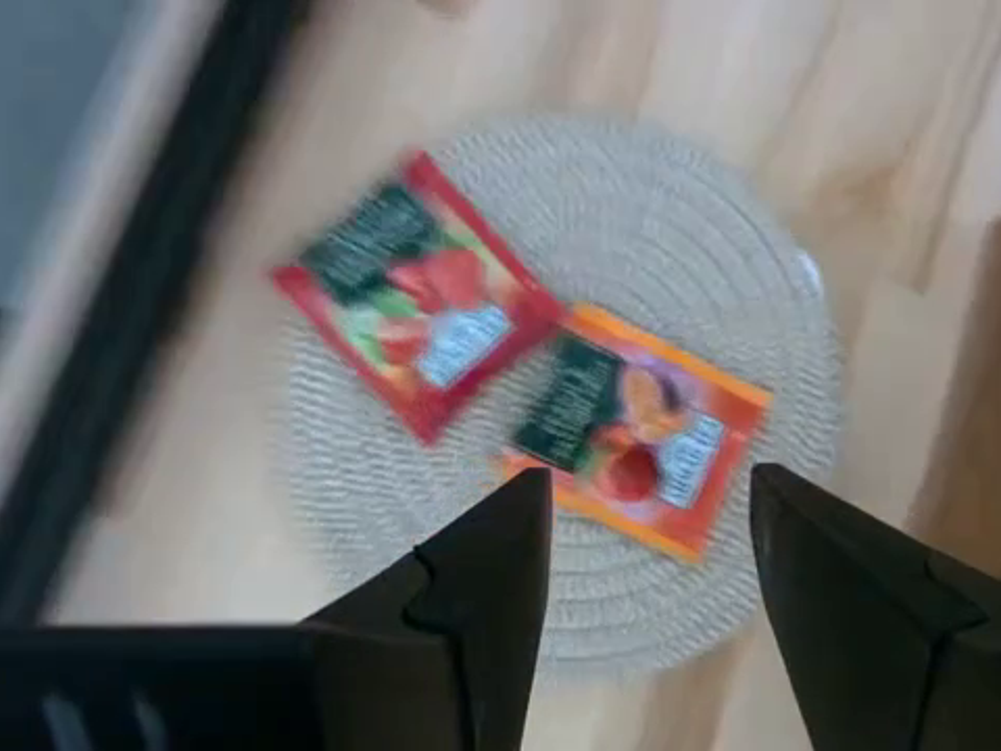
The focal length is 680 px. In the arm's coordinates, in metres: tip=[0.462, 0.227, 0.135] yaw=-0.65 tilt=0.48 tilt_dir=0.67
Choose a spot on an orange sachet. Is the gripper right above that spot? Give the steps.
Orange sachet: at (637, 426)
Where the gripper would land: (580, 480)
Error right in the image ≈ 0.020 m
Error up in the image ≈ 0.019 m
Image right, in the arm's axes = (cos(yaw), sin(yaw)) = (cos(-0.65), sin(-0.65)) = (0.796, -0.605)
Image up, in the arm's axes = (-sin(yaw), cos(yaw)) = (0.605, 0.796)
Move = error right * image right + error up * image up = 0.020 * (0.796, -0.605) + 0.019 * (0.605, 0.796) = (0.027, 0.003) m
New position = tip + move = (0.462, 0.227) + (0.027, 0.003) = (0.489, 0.230) m
Distance to move = sqrt(0.027^2 + 0.003^2) = 0.027 m
Lined up (within 0.02 m)? 0.027 >= 0.02, so no
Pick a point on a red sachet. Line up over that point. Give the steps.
Red sachet: at (413, 295)
Where the gripper would land: (580, 480)
Error right in the image ≈ -0.055 m
Error up in the image ≈ 0.060 m
Image right, in the arm's axes = (cos(yaw), sin(yaw)) = (cos(-0.65), sin(-0.65)) = (0.796, -0.605)
Image up, in the arm's axes = (-sin(yaw), cos(yaw)) = (0.605, 0.796)
Move = error right * image right + error up * image up = -0.055 * (0.796, -0.605) + 0.060 * (0.605, 0.796) = (-0.007, 0.081) m
New position = tip + move = (0.462, 0.227) + (-0.007, 0.081) = (0.455, 0.308) m
Distance to move = sqrt((-0.007)^2 + 0.081^2) = 0.081 m
Lined up before the move (within 0.02 m)? 0.081 >= 0.02, so no
